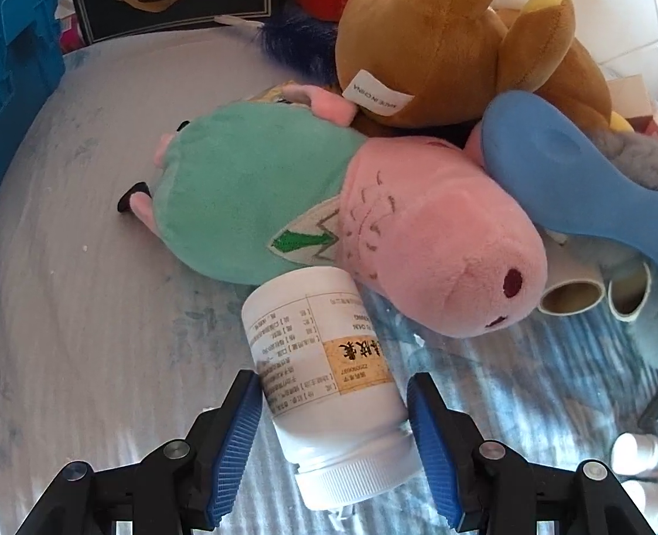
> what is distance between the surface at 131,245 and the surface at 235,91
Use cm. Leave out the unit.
16.9
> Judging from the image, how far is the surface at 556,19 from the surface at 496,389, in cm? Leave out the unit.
17.8
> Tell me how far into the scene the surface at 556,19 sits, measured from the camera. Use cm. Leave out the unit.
9.7
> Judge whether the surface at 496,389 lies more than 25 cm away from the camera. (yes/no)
no
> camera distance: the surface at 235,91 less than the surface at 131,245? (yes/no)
no
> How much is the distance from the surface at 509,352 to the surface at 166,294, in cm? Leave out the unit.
19.2
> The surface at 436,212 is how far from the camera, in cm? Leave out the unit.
10.3
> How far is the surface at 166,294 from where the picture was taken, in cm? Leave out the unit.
18.3
